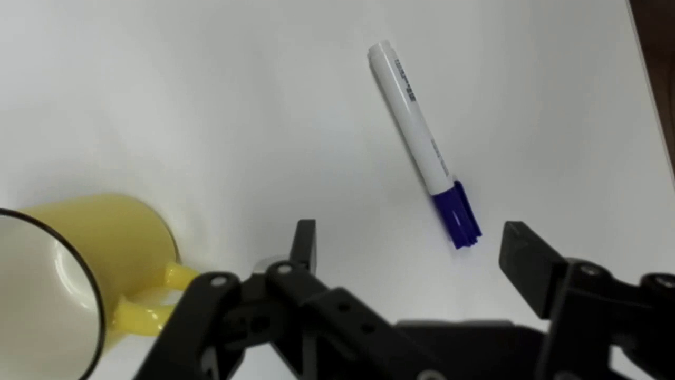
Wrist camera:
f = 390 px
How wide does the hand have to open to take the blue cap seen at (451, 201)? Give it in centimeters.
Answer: 1.9 centimeters.
